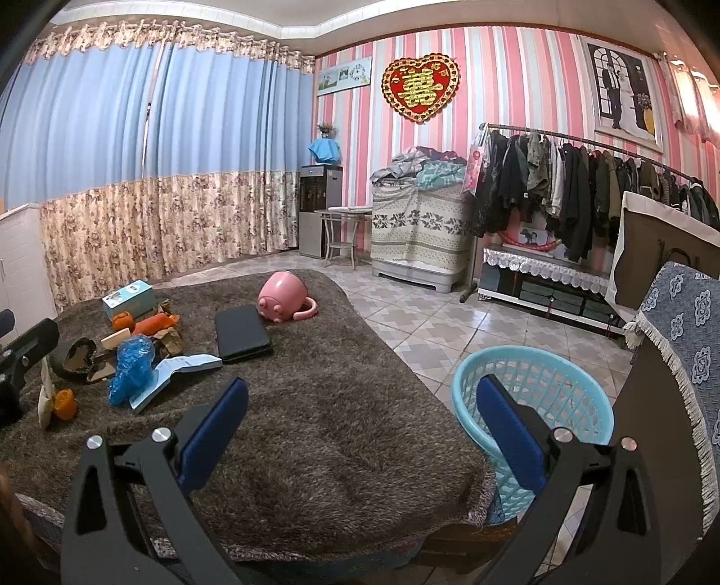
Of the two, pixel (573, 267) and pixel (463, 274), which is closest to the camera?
Pixel (573, 267)

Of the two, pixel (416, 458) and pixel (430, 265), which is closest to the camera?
Pixel (416, 458)

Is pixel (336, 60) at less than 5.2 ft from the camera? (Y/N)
N

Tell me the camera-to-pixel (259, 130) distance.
Approximately 8.0 ft

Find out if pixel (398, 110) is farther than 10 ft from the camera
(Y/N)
N

